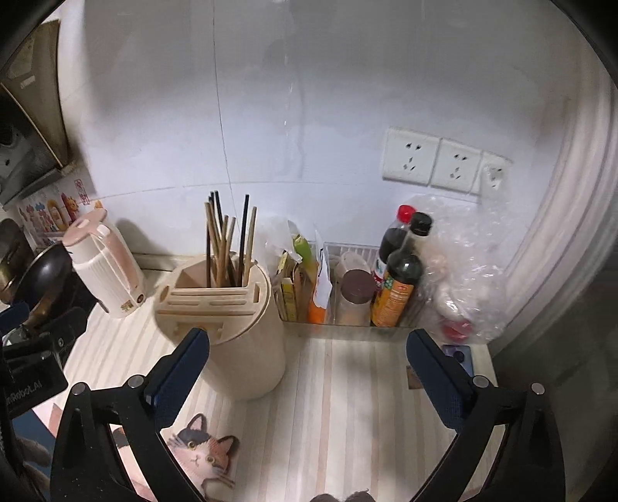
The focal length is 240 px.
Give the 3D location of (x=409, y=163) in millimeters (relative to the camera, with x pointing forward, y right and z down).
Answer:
(386, 189, -184)

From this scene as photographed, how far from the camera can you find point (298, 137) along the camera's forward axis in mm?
376

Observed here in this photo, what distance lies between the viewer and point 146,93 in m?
0.293

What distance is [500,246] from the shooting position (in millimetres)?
378

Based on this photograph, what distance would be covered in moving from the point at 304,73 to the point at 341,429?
560mm

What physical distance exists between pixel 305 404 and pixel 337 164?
41.3 cm

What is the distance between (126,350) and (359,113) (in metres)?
0.632

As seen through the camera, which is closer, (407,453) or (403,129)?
(407,453)

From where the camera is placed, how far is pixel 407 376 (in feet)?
1.151

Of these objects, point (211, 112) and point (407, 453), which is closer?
point (407, 453)

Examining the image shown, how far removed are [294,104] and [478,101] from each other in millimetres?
344

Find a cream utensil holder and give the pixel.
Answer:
(232,321)

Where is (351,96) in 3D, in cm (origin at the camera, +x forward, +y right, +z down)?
(31.9, 7.2, -27.5)

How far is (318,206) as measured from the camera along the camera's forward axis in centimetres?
47.0

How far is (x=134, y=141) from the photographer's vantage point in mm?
360

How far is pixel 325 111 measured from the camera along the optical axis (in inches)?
13.43

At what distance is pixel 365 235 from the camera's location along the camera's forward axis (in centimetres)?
50.6

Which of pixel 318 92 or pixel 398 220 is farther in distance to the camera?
pixel 398 220
